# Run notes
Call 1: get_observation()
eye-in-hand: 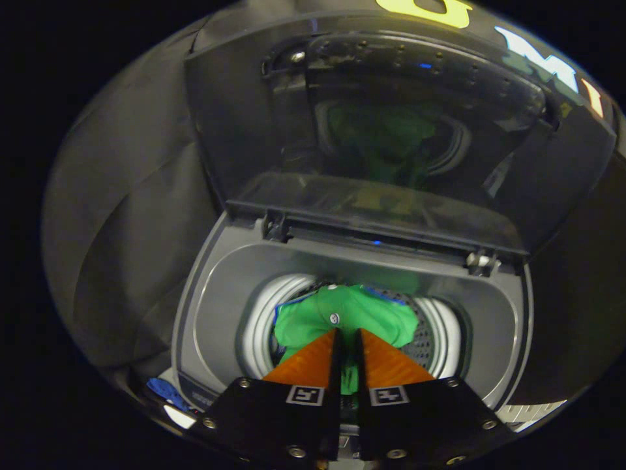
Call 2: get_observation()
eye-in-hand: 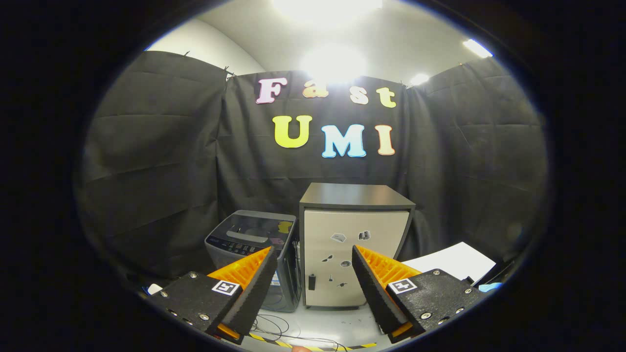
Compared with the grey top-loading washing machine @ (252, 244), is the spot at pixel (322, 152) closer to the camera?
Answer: Nope.
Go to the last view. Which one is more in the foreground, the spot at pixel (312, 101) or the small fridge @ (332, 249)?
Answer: the small fridge @ (332, 249)
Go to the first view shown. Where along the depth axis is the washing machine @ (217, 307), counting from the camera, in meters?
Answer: 0.207 m.
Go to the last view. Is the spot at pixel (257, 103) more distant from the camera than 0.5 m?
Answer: Yep.
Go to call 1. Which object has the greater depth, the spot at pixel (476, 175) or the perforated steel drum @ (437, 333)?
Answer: It's the perforated steel drum @ (437, 333).
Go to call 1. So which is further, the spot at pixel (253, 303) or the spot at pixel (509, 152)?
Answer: That would be the spot at pixel (253, 303).
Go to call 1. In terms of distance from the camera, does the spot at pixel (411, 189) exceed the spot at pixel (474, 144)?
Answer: Yep.
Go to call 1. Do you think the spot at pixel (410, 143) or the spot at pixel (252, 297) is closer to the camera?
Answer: That would be the spot at pixel (410, 143).
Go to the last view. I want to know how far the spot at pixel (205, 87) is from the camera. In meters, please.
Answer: 0.837 m, roughly.
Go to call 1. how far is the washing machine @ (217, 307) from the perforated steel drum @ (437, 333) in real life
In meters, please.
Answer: approx 0.237 m
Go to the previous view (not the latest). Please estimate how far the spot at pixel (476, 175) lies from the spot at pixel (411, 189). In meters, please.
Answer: I'd say 0.068 m.
